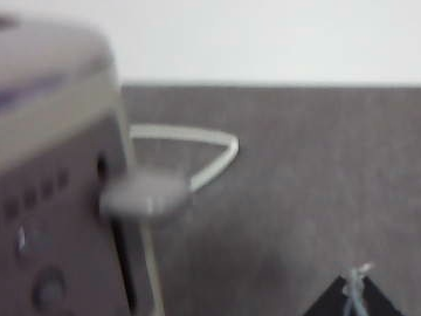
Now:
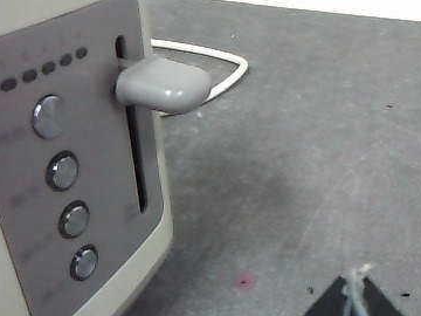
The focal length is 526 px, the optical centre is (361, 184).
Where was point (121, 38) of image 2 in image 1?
[102, 158]
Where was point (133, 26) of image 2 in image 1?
[114, 146]
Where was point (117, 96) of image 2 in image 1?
[100, 214]
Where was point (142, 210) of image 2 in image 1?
[132, 313]
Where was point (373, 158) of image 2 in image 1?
[366, 228]
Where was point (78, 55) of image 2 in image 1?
[60, 182]
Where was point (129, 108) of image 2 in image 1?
[113, 220]
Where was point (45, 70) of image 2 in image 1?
[27, 201]
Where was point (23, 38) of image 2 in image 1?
[4, 175]
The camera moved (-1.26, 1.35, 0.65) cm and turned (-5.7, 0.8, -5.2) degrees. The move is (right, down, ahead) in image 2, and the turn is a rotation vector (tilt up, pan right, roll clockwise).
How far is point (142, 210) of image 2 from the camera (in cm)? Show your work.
In image 1: (132, 313)
Lens distortion: small
With the camera's turn undone = (132, 313) rotated by (5.7, -0.8, 5.2) degrees = (119, 238)
Parallax in y = 238 - 210 = 28 px
Pixels from centre = 238 - 184 = 54 px
Depth = (focal length * move down - pixels from centre * move ahead) / parallax = (526 * 1.35 - 54 * 0.65) / 28 = (710.1 - 35.1) / 28 = 675 / 28 = 24.1 cm
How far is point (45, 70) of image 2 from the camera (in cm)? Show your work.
In image 1: (27, 201)
Lens distortion: small
With the camera's turn undone = (27, 201) rotated by (5.7, -0.8, 5.2) degrees = (17, 117)
Parallax in y = 117 - 70 = 47 px
Pixels from centre = 117 - 184 = -67 px
Depth = (focal length * move down - pixels from centre * move ahead) / parallax = (526 * 1.35 - (-67) * 0.65) / 47 = (710.1 - (-43.55)) / 47 = 753.65 / 47 = 16.0 cm
